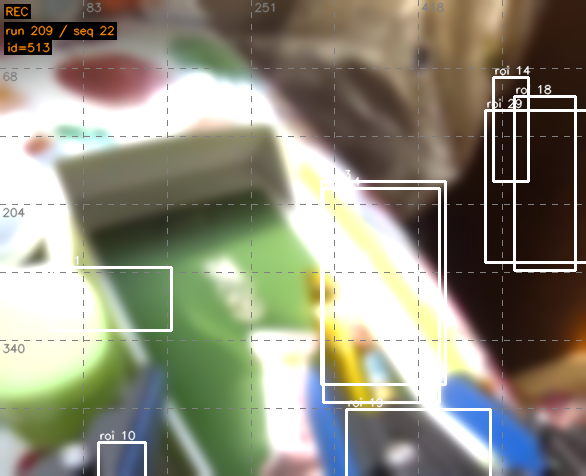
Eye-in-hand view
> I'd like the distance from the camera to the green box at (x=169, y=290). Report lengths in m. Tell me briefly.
Somewhere near 0.199 m.
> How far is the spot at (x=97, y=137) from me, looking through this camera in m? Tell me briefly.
Close to 0.254 m.
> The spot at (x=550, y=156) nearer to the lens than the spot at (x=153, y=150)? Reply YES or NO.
NO
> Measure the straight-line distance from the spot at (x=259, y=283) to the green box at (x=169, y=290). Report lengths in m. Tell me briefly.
Looks like 0.050 m.
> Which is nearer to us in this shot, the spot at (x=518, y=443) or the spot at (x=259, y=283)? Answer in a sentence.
The spot at (x=518, y=443) is closest.
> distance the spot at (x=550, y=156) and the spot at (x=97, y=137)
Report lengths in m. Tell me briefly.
Approximately 0.837 m.
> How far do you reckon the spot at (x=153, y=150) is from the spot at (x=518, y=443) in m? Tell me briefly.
0.229 m
